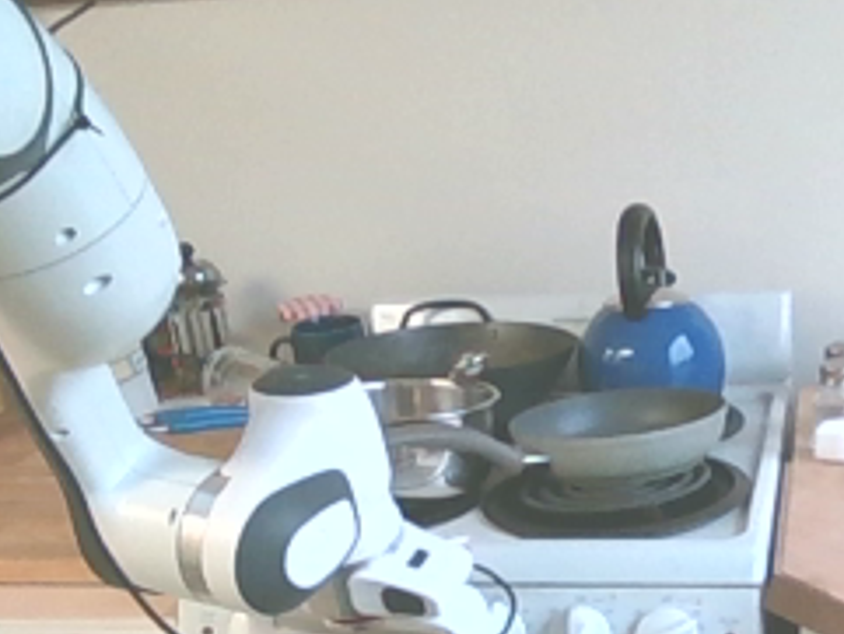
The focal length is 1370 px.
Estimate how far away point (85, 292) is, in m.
0.695
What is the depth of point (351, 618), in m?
0.998
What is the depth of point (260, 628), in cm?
105.8
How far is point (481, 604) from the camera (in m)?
1.004
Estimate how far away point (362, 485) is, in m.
0.936
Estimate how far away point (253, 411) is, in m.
0.900
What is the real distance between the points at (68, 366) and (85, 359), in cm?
1.6
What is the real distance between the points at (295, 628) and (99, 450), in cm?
23.5
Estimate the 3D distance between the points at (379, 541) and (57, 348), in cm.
29.4
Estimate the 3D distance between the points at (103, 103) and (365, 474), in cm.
32.7
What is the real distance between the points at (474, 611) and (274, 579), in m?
0.180
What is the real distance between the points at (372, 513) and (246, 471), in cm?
11.1
